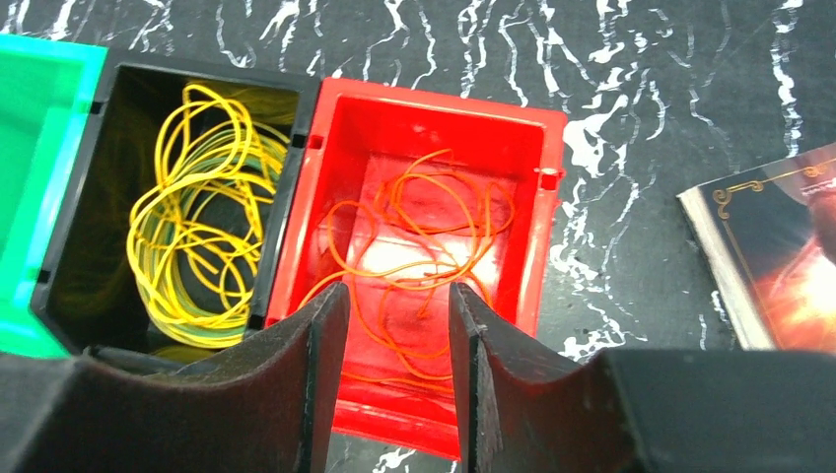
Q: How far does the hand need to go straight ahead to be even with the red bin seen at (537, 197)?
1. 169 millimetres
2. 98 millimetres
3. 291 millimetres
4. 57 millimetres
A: 4
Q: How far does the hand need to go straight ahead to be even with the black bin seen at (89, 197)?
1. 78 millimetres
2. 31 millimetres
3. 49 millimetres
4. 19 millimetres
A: 1
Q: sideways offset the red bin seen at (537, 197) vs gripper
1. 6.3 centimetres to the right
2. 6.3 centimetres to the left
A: 1
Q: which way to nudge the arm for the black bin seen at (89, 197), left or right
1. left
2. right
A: 1
